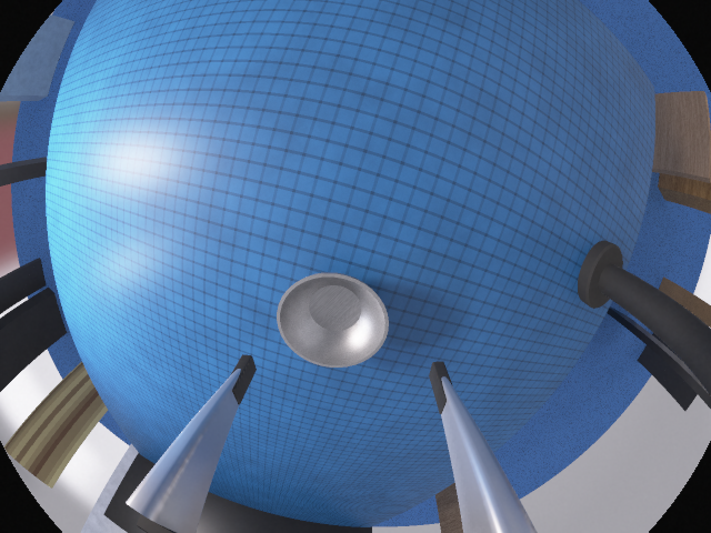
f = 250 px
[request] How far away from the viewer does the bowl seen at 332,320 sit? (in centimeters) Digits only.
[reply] 23.8
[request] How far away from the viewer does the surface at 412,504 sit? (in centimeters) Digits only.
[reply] 47.4
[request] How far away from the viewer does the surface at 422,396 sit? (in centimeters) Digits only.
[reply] 28.1
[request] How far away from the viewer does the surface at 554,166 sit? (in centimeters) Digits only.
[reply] 17.9
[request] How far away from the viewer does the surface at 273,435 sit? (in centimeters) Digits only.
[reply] 32.8
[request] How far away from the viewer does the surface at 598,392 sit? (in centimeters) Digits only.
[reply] 123.8
